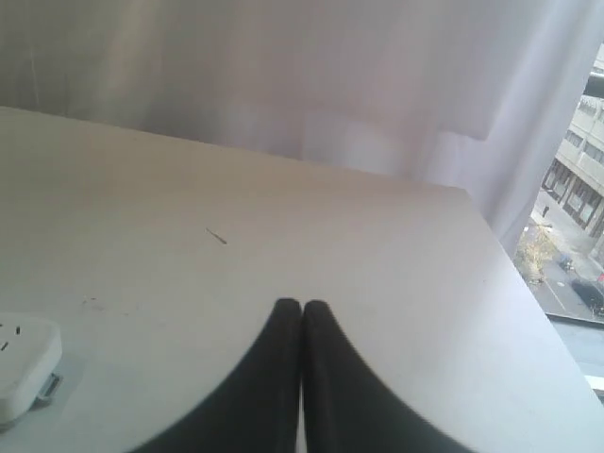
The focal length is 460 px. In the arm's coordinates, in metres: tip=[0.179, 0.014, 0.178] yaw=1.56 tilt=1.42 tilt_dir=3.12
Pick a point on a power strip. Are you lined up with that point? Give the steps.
Power strip: at (24, 362)
Spot straight below the gripper: below the picture
Gap right in the picture ≈ -0.143 m
Gap up in the picture ≈ 0.106 m
Picture right, in the arm's axes = (cos(yaw), sin(yaw)) = (cos(1.56), sin(1.56)) = (0.011, 1.000)
Picture up, in the arm's axes = (-sin(yaw), cos(yaw)) = (-1.000, 0.011)
Move = gap right × picture right + gap up × picture up = -0.143 × (0.011, 1.000) + 0.106 × (-1.000, 0.011) = (-0.108, -0.142) m
Goal = tip + move = (0.179, 0.014) + (-0.108, -0.142) = (0.071, -0.128) m
Distance to move = √((-0.108)² + (-0.142)²) = 0.178 m
Lined up (within 0.02 m)? 0.178 ≥ 0.02, so no
